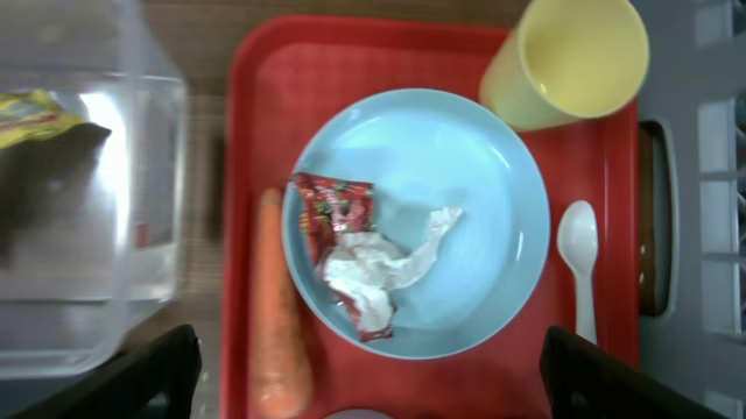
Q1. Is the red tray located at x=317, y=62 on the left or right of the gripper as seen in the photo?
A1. left

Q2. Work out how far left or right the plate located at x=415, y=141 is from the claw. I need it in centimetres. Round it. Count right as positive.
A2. +3

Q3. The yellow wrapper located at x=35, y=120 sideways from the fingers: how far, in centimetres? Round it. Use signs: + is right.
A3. -21

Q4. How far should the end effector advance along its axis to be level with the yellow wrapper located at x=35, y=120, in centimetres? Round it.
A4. 16

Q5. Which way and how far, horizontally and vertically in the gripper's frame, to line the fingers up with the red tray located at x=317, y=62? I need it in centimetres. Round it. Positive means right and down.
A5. [-4, -5]

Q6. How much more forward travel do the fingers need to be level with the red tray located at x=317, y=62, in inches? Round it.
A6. 9

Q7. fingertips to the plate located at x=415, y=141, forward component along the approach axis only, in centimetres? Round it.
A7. 20

